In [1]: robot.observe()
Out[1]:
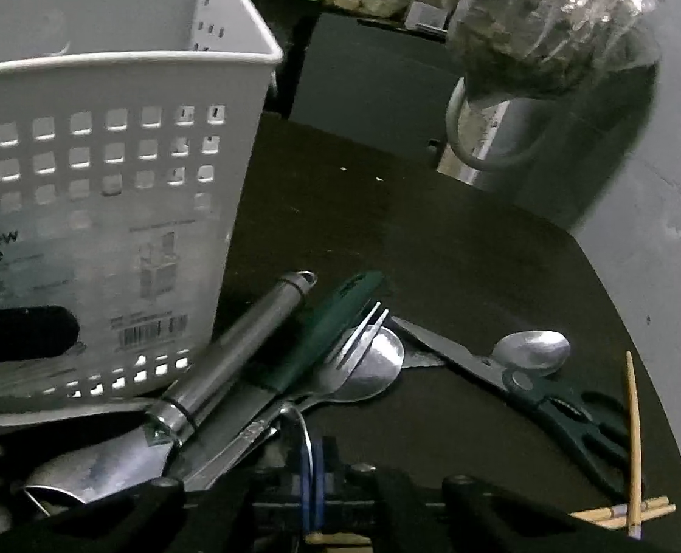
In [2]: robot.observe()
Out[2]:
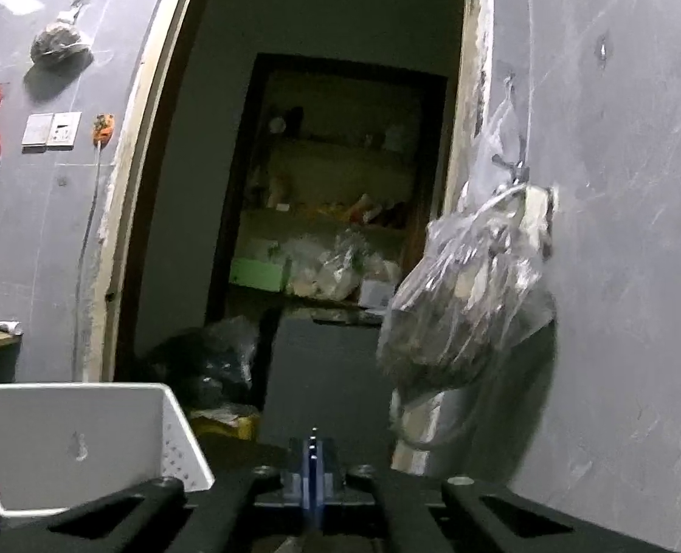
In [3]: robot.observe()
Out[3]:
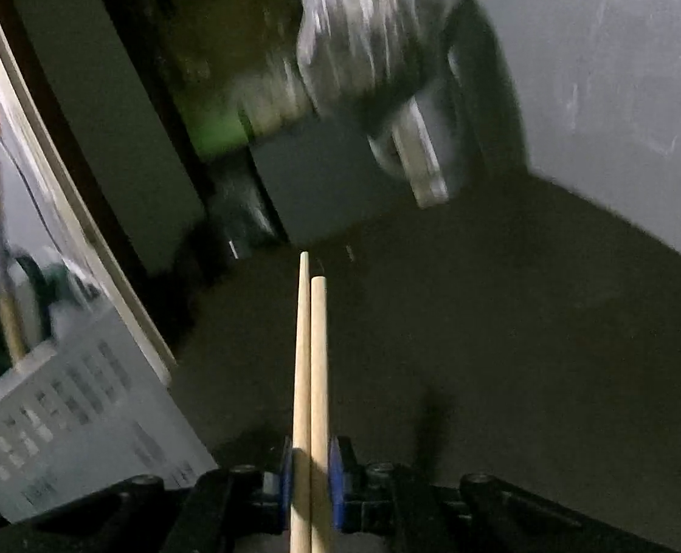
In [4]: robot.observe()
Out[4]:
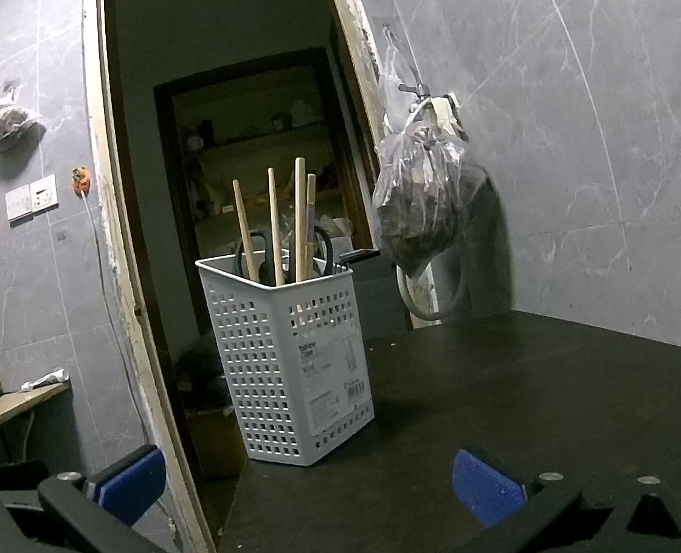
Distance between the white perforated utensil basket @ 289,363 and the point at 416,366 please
I'd say 11.3 inches.

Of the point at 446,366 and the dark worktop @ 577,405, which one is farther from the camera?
That's the point at 446,366.

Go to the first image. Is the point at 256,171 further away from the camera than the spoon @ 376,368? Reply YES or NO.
YES.

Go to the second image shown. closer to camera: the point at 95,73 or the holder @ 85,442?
The holder @ 85,442 sits closer.

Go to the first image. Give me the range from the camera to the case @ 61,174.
Its depth is about 3.8 inches.

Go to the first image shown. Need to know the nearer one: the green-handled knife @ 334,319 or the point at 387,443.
The point at 387,443.

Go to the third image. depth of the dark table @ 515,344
Looks like 11.1 inches.

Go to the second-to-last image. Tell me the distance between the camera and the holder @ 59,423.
Close to 6.8 inches.

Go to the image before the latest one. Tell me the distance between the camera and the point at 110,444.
I'd estimate 7.5 inches.

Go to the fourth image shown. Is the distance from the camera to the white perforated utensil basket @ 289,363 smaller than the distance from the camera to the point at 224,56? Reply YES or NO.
YES.

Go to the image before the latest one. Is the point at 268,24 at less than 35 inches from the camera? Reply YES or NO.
NO.

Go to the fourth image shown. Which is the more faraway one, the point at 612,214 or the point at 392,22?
The point at 392,22.

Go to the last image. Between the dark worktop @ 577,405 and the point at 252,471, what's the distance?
Approximately 11.2 inches.

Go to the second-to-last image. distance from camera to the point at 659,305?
I'd say 10.0 inches.

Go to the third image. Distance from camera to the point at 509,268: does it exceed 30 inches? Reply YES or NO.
NO.

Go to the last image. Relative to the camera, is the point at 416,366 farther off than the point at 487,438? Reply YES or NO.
YES.

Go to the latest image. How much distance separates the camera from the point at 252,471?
It's 13.4 inches away.

